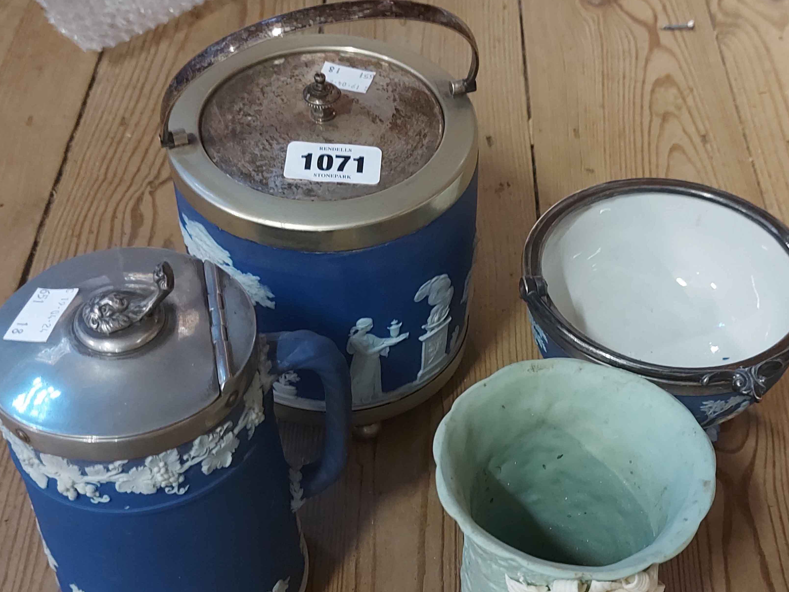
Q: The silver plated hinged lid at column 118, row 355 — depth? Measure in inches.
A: Close to 18.3 in.
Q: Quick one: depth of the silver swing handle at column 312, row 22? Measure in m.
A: Looks like 0.572 m.
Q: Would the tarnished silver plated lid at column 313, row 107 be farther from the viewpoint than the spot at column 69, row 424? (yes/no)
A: Yes.
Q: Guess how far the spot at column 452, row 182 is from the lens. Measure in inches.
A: Approximately 22.2 in.
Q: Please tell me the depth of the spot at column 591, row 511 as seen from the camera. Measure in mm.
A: It's 567 mm away.
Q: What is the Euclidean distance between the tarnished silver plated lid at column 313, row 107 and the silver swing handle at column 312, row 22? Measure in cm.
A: They're about 3.7 cm apart.
